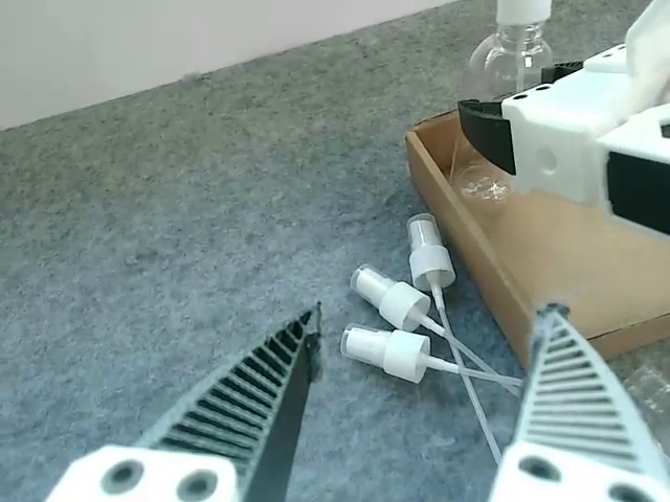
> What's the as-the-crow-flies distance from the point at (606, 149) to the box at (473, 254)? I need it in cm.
10.3
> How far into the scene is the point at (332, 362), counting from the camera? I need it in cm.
24.9
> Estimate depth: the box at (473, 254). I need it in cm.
24.2
